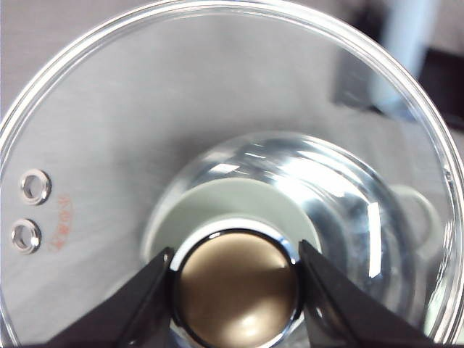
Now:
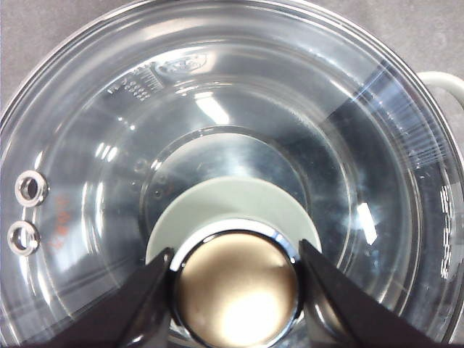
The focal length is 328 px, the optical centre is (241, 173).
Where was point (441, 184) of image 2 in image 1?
[412, 250]
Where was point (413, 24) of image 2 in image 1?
[399, 158]
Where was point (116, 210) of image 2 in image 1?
hidden
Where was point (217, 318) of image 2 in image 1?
moved
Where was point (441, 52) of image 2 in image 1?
[416, 178]
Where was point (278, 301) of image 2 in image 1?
moved
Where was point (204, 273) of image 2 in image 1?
moved
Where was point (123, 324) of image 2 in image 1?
on the gripper
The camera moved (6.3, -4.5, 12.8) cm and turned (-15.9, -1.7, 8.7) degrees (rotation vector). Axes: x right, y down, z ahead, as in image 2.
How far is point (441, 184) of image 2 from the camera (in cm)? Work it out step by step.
In image 1: (412, 250)
Lens distortion: small
Corrected for the turn = (412, 250) rotated by (15.9, 1.7, -8.7) degrees = (425, 131)
Shift in y = 131 - 184 = -53 px
Pixels from centre = 131 - 173 = -42 px
Depth = (focal length * move down - pixels from centre * move ahead) / shift = (328 * (-4.5) - (-42) * 12.8) / (-53) = (-1476 - (-537.6)) / (-53) = -938.4 / (-53) = 17.7 cm
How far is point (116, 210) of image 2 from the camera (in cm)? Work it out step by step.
In image 1: hidden, so can't triangulate
Depth: about 23.6 cm
